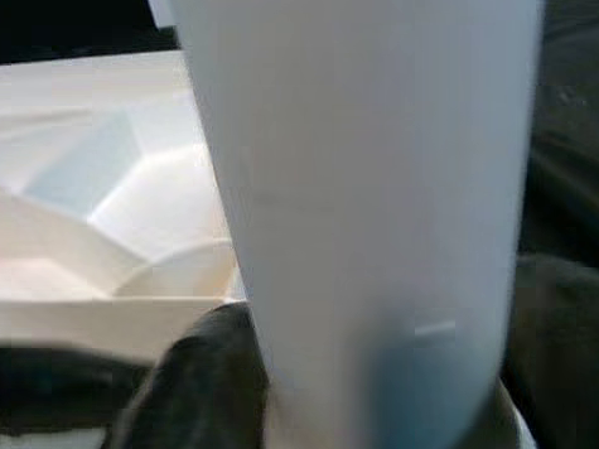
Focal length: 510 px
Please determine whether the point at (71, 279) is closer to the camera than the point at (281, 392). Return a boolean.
False
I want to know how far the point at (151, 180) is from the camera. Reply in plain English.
It's roughly 27.6 cm from the lens.
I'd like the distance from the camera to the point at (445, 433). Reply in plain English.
Looks like 6.0 cm.
